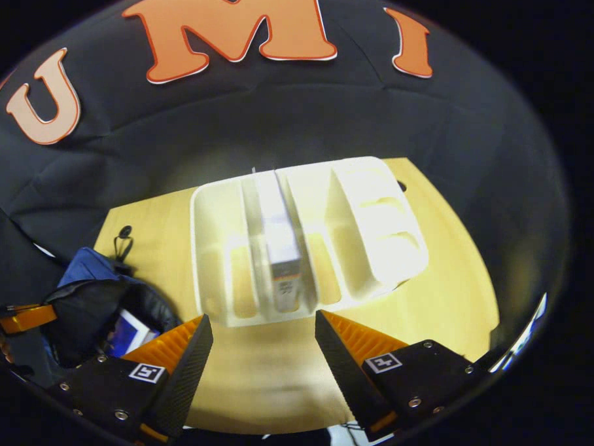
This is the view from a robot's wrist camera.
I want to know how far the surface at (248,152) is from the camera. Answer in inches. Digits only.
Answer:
20.4
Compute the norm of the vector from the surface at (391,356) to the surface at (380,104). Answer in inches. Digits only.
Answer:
23.0
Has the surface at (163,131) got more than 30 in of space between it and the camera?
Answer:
no
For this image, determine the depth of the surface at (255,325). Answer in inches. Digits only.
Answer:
13.8
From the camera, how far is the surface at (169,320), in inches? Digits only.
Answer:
12.5
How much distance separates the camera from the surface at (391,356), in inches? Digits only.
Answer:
2.8
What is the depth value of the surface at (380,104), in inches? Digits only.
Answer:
17.3
